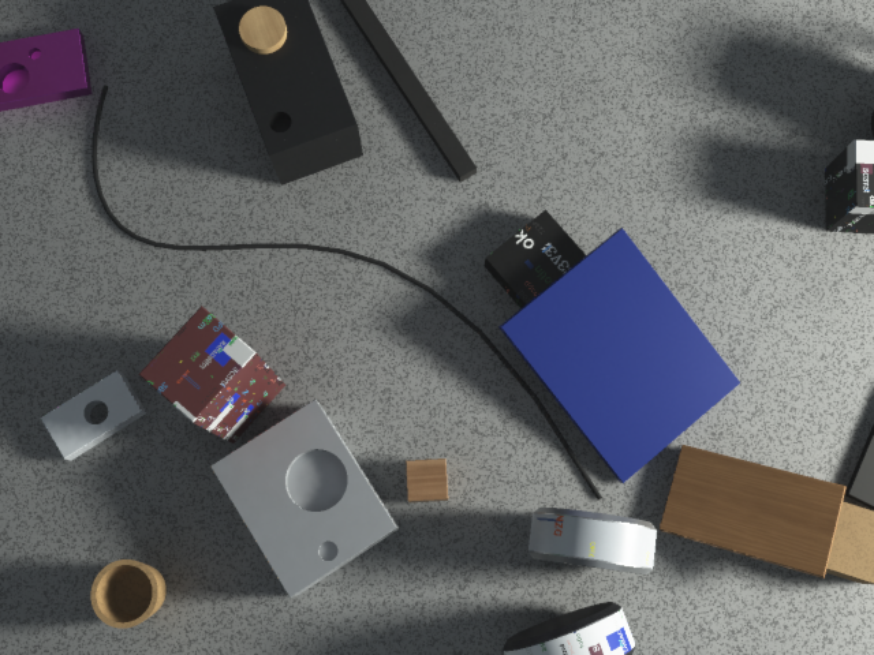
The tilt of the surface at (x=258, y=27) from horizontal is 0°.
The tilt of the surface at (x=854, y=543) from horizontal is 0°.
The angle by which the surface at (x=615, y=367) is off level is 14°.
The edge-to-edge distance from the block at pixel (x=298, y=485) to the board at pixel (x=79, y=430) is 7 centimetres.
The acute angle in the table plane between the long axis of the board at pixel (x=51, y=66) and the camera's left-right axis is 11°.
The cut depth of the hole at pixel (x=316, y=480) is 1 centimetre.
